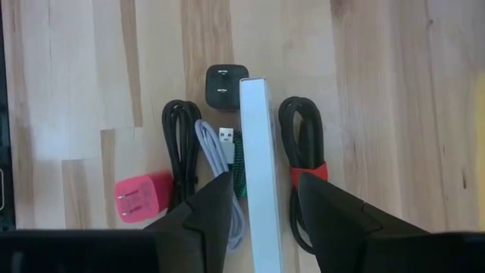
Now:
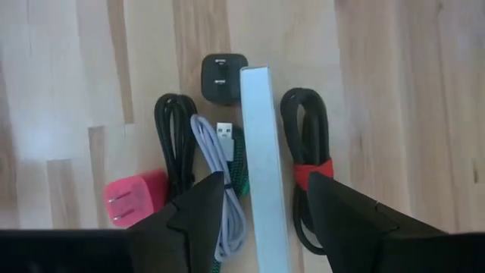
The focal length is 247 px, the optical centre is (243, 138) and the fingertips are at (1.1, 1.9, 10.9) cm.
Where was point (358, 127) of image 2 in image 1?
[352, 134]
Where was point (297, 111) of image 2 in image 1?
[293, 118]
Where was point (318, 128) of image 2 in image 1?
[313, 134]
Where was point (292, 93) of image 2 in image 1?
[289, 102]
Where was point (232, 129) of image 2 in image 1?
[233, 133]
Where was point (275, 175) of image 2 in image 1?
[270, 178]
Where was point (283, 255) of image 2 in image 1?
[276, 252]
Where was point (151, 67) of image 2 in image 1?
[159, 75]
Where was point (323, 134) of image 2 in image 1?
[318, 140]
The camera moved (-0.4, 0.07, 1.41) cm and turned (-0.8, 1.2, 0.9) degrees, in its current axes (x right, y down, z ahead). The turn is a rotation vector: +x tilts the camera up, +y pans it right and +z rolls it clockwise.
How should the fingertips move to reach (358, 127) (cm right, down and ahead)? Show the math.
Same point in image 1: (352, 134)
Lens distortion: small
Without the rotation = (352, 134) rotated by (0.8, -1.2, -0.9) degrees = (346, 129)
Parallax in x = 346 - 358 = -12 px
Pixels from centre = 346 - 243 = 103 px
Depth = (focal length × move right - pixels from centre × move ahead) / parallax = (247 × (-0.4) - 103 × 1.41) / (-12) = (-98.8 - 145.23) / (-12) = -244.03 / (-12) = 20.3 cm
Right of the camera = (x - centre x) × depth / focal length = (358 - 243) × 20.3 / 247 = 9.5 cm
Down from the camera = (y - centre y) × depth / focal length = (127 - 138) × 20.3 / 247 = -0.9 cm
From the fingertips = (right, down, depth) - fingertips = (9.5, -0.9, 20.3) - (1.1, 1.9, 10.9) = (8.4, -2.8, 9.4) cm
Between the fingers? no
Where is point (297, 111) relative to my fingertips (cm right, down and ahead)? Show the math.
Same point in image 1: (293, 118)
Lens distortion: small, but there's too little parallax to triangulate reliably
Estimated depth ≈ 17.9 cm
Right of the camera = (x - centre x) × depth / focal length = (297 - 243) × 17.9 / 247 = 3.9 cm
Down from the camera = (y - centre y) × depth / focal length = (111 - 138) × 17.9 / 247 = -2.0 cm
From the fingertips = (right, down, depth) - fingertips = (3.9, -2.0, 17.9) - (1.1, 1.9, 10.9) = (2.8, -3.9, 7.0) cm
Between the fingers? no
